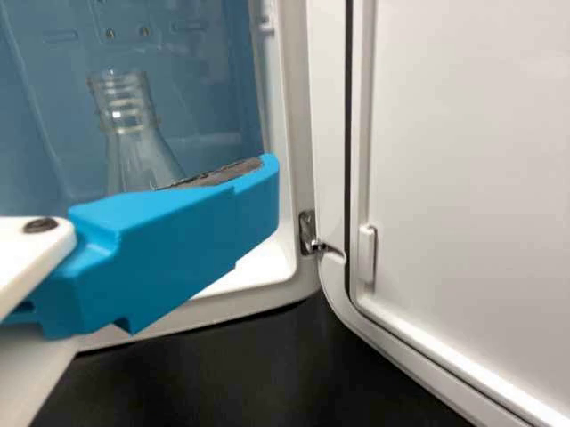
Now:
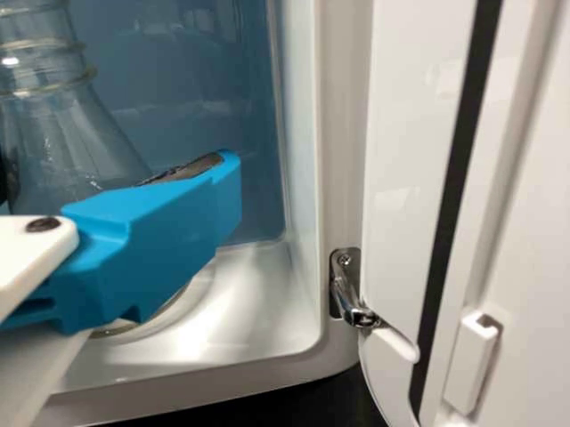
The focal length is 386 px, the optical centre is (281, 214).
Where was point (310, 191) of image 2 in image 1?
[286, 179]
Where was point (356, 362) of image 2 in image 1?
[319, 288]
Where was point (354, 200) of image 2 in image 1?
[309, 181]
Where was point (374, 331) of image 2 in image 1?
[325, 254]
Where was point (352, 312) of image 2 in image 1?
[312, 245]
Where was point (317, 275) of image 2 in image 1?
[292, 228]
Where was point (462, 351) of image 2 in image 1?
[362, 246]
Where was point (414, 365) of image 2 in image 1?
[344, 265]
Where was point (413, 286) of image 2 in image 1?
[339, 219]
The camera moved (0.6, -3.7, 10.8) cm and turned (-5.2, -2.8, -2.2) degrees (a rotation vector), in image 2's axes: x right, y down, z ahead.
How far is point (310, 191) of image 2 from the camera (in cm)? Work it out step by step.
Match in image 1: (286, 179)
Lens distortion: small
Without the rotation = (286, 179) rotated by (5.2, 2.8, 2.2) degrees = (307, 144)
Disparity in y = 144 − 191 = -47 px
Pixels from centre = 144 − 214 = -70 px
Depth = (focal length × move down − pixels from centre × move ahead) ÷ disparity = (386 × (-3.7) − (-70) × 10.8) ÷ (-47) = (-1428.2 − (-756)) ÷ (-47) = -672.2 ÷ (-47) = 14.3 cm
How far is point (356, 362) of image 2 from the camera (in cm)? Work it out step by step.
Match in image 1: (319, 288)
Lens distortion: small
Without the rotation = (319, 288) rotated by (5.2, 2.8, 2.2) degrees = (335, 254)
Disparity in y = 254 − 362 = -108 px
Pixels from centre = 254 − 214 = 40 px
Depth = (focal length × move down − pixels from centre × move ahead) ÷ disparity = (386 × (-3.7) − 40 × 10.8) ÷ (-108) = (-1428.2 − 432) ÷ (-108) = -1860.2 ÷ (-108) = 17.2 cm
